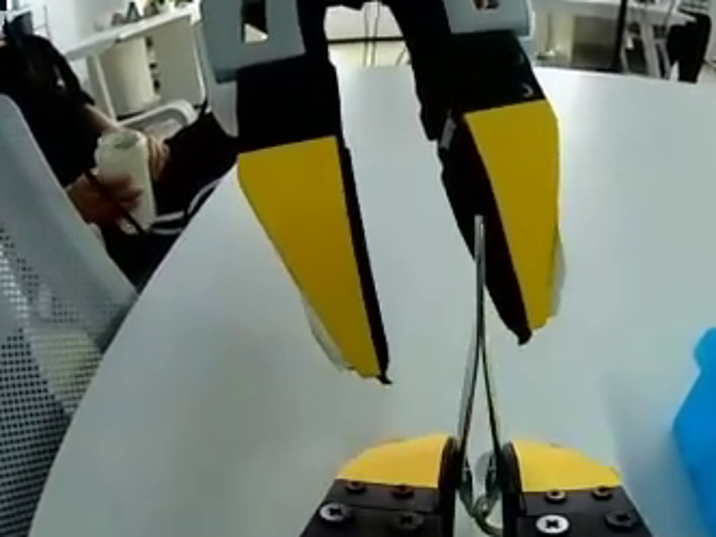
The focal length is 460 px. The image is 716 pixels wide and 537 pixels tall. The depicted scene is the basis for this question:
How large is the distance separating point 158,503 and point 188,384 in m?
0.063

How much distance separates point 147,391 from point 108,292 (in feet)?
0.267

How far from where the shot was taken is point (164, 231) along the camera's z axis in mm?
807

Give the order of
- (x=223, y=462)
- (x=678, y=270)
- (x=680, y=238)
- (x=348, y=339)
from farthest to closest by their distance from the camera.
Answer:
(x=680, y=238), (x=678, y=270), (x=223, y=462), (x=348, y=339)

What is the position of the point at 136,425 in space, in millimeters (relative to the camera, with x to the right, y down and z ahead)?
(-110, 74, 192)

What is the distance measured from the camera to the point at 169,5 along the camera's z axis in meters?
2.966

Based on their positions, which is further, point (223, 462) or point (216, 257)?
point (216, 257)

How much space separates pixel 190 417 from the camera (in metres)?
0.194

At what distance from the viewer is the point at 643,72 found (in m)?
1.779

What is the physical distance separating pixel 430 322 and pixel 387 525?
156mm

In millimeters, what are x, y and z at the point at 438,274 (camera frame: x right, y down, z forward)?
(45, 4, 251)

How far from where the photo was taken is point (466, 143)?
0.297 ft

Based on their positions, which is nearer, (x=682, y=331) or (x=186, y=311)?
(x=682, y=331)

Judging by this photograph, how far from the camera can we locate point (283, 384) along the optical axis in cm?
20.4

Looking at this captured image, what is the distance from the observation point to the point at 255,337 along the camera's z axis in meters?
0.229

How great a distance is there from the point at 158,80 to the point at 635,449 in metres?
3.938

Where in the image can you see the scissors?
[477, 331]

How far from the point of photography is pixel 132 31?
2400 mm
